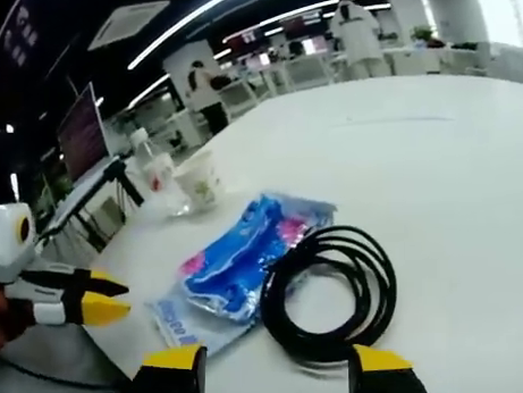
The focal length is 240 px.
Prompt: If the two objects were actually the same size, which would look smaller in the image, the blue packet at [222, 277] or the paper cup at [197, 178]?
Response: the paper cup

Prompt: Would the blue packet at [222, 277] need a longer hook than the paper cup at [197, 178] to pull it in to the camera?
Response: no

